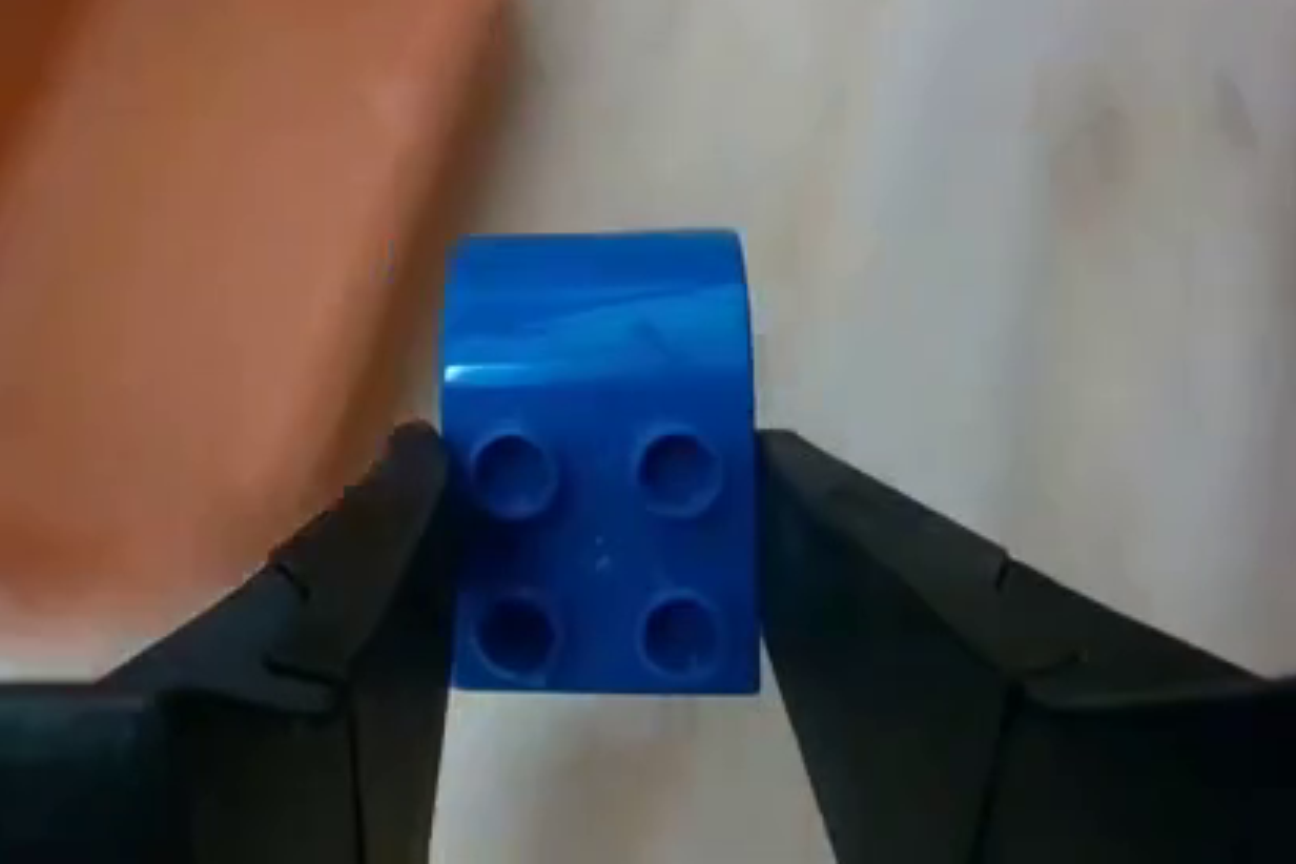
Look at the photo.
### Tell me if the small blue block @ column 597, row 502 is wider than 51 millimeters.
no

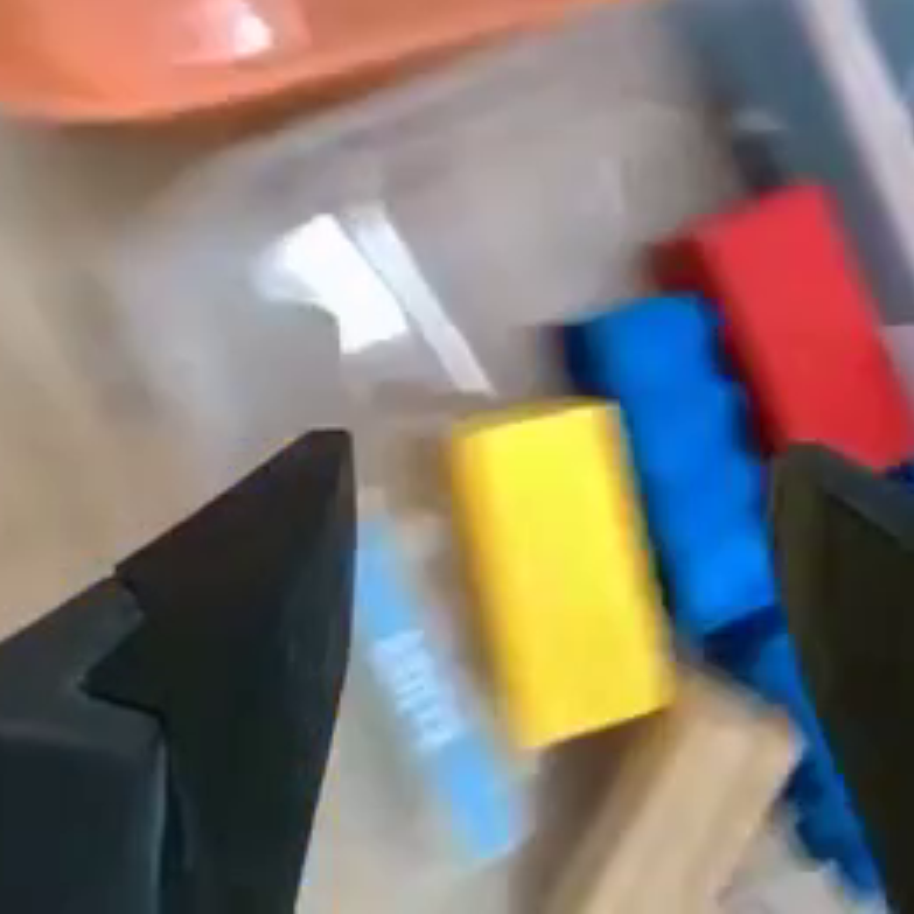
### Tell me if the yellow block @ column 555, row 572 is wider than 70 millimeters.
no

